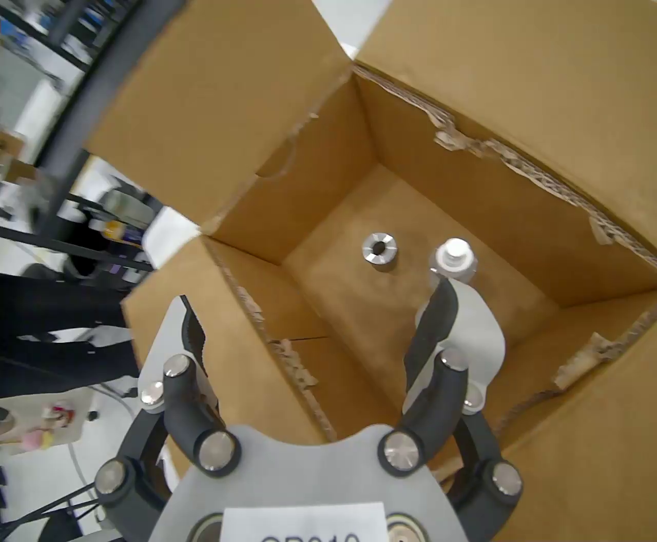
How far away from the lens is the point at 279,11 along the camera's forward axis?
0.625ft

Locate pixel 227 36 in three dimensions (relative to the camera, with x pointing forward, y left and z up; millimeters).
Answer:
(188, 77, 188)

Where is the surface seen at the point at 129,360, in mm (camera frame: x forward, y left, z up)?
(890, 704, -337)

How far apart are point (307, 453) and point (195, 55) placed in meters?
0.270

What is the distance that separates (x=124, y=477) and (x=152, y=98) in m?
0.250

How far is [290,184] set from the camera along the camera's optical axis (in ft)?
1.001

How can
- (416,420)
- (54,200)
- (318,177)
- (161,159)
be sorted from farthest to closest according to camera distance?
(54,200) > (318,177) > (161,159) > (416,420)

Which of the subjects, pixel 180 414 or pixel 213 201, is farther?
pixel 213 201

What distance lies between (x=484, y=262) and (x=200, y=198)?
0.330 metres

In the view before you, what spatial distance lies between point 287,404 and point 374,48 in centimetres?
31.0

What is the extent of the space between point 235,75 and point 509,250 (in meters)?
0.313

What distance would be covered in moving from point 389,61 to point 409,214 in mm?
183

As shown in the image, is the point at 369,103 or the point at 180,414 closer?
the point at 180,414

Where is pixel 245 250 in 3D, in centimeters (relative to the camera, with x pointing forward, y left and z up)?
(33.9, 10.5, 2.2)

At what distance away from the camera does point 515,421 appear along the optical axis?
0.151 meters

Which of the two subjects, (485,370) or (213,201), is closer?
(485,370)

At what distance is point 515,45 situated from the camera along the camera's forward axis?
15.4cm

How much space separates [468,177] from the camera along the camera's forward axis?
0.213m

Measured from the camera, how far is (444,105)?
0.181 m

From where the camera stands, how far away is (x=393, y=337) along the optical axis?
0.319 meters

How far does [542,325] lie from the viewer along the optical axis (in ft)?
0.840

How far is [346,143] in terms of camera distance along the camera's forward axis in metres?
0.302

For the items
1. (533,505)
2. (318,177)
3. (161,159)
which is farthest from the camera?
(318,177)
